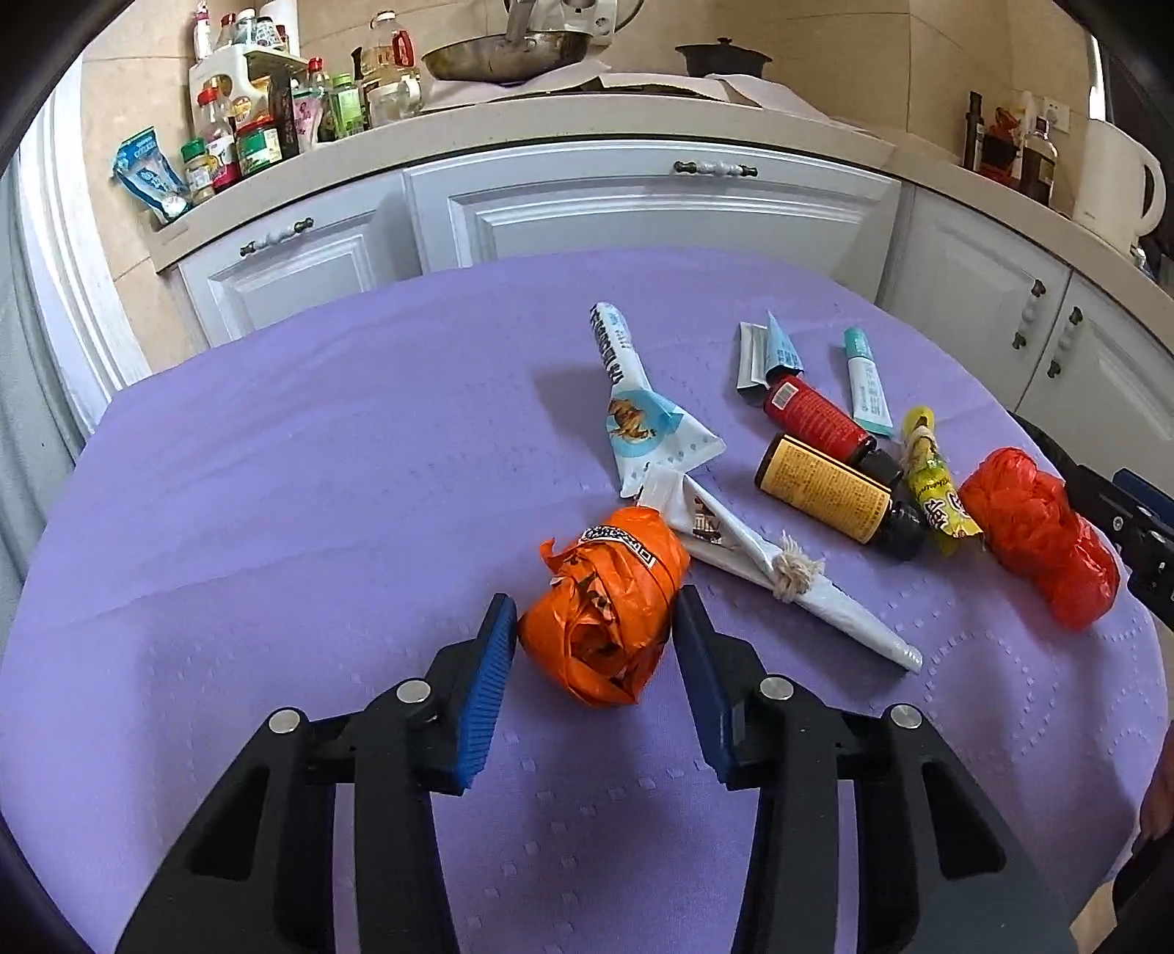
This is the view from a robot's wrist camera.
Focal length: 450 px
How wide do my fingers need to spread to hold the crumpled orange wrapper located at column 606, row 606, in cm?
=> 3 centimetres
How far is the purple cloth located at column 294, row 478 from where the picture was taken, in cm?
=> 19 centimetres
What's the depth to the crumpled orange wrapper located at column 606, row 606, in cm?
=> 10 centimetres
